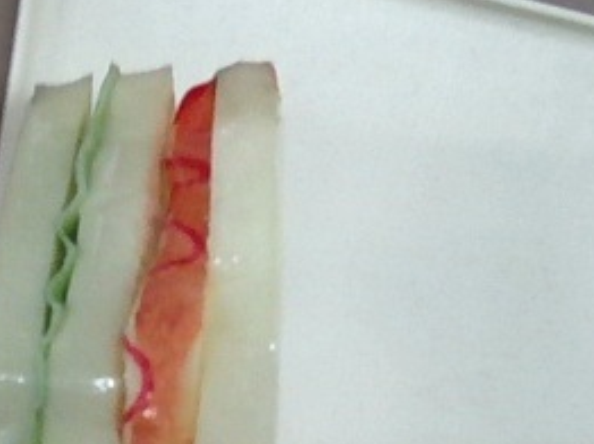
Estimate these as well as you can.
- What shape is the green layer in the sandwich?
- It is a thin, wavy strip.
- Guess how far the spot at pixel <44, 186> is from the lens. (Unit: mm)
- 143 millimetres.
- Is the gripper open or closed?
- Can't tell, no gripper visible
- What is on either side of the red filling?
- The red filling is between two pale slices that look like bread.
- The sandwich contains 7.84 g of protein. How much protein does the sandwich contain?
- 7.84 g
